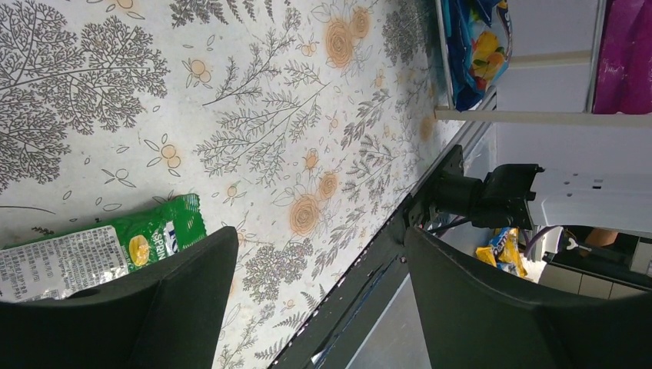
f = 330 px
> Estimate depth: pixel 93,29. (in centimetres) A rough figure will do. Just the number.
18
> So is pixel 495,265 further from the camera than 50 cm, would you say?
yes
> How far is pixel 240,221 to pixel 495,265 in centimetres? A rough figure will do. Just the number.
75
